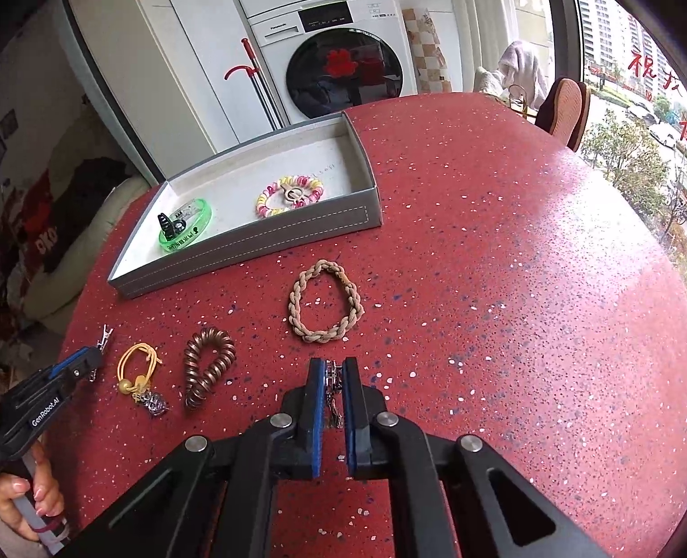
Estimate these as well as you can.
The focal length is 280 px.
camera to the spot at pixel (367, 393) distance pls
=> The scene depth at the spot at pixel (367, 393) is 8.8 cm.
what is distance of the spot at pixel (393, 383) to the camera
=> The spot at pixel (393, 383) appears at a camera distance of 14.0 cm.
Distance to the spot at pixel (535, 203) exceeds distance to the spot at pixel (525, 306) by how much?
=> The spot at pixel (535, 203) is farther from the camera than the spot at pixel (525, 306) by 5.0 cm.
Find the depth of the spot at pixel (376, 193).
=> The distance between the lens and the spot at pixel (376, 193) is 18.9 cm.
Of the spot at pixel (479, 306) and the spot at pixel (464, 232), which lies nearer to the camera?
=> Between the spot at pixel (479, 306) and the spot at pixel (464, 232), the one that comes first in depth is the spot at pixel (479, 306).
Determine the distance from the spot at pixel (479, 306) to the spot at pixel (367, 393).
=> The 3D distance between the spot at pixel (479, 306) and the spot at pixel (367, 393) comes to 10.3 cm.
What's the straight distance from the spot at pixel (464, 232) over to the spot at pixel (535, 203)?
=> In the real scene, the spot at pixel (464, 232) and the spot at pixel (535, 203) are separated by 8.7 cm, point to point.
